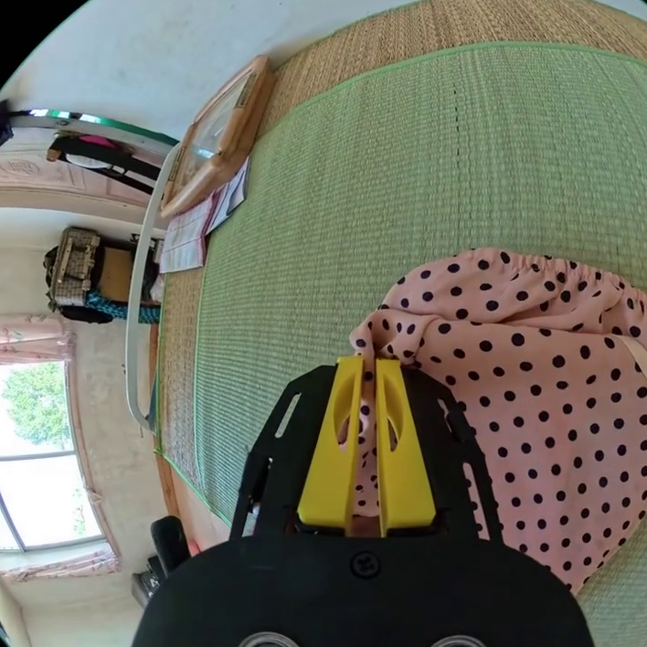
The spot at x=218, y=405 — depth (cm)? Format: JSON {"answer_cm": 40.6}
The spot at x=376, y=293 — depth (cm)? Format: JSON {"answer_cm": 22.8}
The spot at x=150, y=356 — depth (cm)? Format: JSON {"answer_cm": 235.0}
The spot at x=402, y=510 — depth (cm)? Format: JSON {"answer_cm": 5.2}
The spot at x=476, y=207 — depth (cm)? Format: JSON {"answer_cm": 17.4}
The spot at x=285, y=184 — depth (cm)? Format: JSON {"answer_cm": 34.9}
